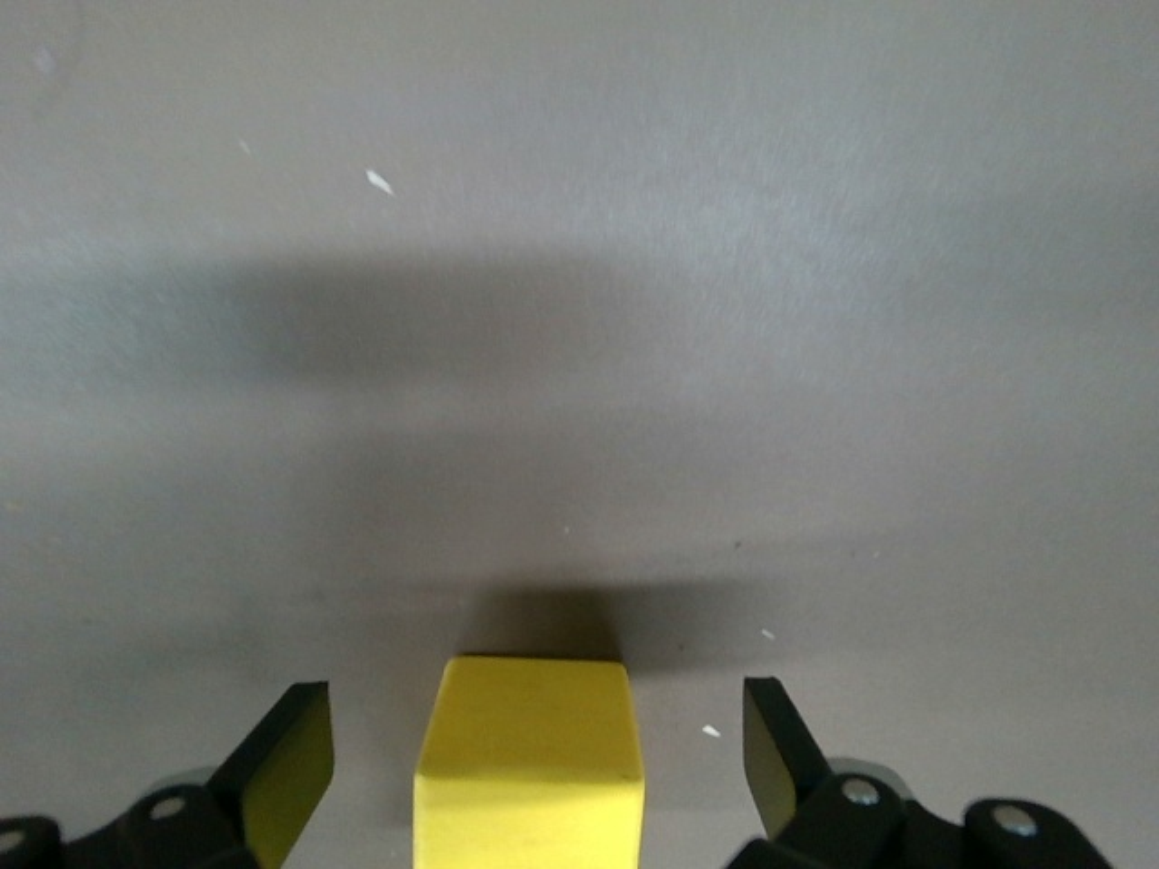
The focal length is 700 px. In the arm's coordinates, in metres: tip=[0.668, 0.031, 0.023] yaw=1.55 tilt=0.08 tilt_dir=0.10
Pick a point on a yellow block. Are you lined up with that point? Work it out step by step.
Yellow block: pixel (529, 763)
Spot straight below the gripper: (541, 638)
Offset right in the picture ~ -0.001 m
Offset up in the picture ~ -0.009 m
Picture right, in the arm's axes = (cos(yaw), sin(yaw)) = (cos(1.55), sin(1.55)) = (0.021, 1.000)
Picture up, in the arm's axes = (-sin(yaw), cos(yaw)) = (-1.000, 0.021)
Move = offset right * picture right + offset up * picture up = -0.001 * (0.021, 1.000) + (-0.009) * (-1.000, 0.021) = (0.009, -0.001) m
Goal = tip + move = (0.668, 0.031) + (0.009, -0.001) = (0.677, 0.030) m
Distance to move = sqrt(0.009**2 + (-0.001)**2) = 0.009 m
Lined up (within 0.02 m)? 0.009 < 0.02, so yes
